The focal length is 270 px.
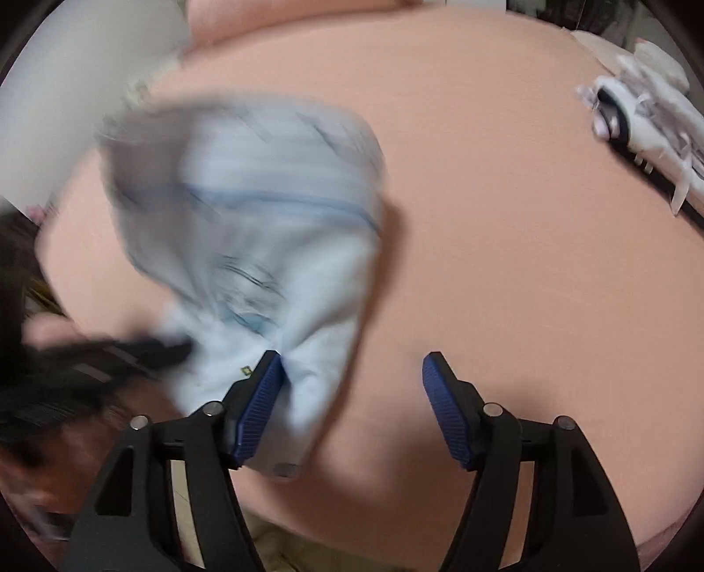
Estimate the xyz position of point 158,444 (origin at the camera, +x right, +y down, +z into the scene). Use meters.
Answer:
(-0.058, 0.046, 0.056)

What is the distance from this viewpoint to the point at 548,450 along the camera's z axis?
0.171 feet

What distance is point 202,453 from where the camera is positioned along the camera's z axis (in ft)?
0.177

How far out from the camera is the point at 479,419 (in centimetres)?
6.8

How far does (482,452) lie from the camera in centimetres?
5.7

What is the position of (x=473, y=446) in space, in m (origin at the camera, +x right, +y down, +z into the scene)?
(0.033, 0.042, 0.060)

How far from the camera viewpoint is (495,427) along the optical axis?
0.062 m

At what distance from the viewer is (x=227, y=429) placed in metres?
0.066

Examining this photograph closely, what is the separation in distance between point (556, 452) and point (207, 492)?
8.9 centimetres

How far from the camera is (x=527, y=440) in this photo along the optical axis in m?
0.058

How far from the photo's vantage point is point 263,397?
0.088 m

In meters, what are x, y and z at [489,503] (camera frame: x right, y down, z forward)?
(0.030, 0.046, 0.039)

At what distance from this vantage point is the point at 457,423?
71 millimetres
